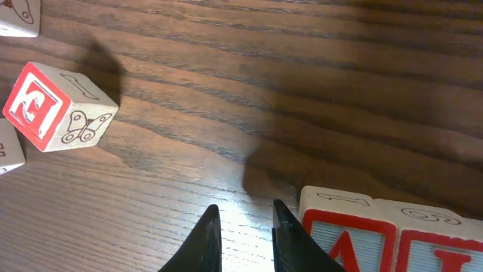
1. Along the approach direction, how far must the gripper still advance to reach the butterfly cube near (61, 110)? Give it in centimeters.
2.7 centimeters
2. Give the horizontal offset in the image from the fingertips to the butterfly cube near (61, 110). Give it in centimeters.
Left: 7.6 centimeters
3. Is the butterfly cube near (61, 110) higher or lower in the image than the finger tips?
Higher
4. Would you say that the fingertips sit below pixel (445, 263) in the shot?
No
